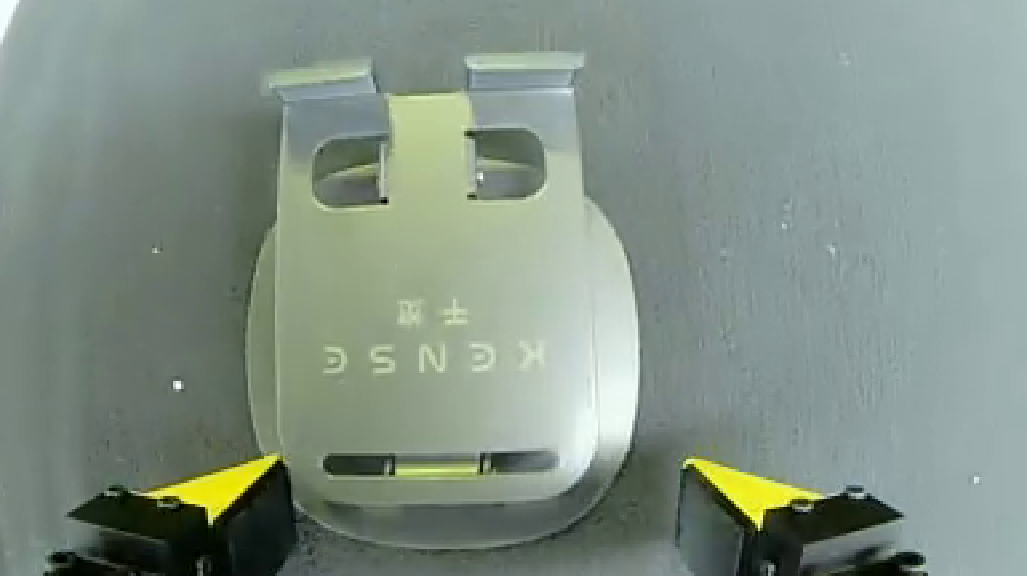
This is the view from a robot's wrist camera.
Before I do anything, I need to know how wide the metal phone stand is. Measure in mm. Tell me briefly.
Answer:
roughly 83 mm
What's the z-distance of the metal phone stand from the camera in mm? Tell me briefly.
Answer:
Somewhere near 98 mm.
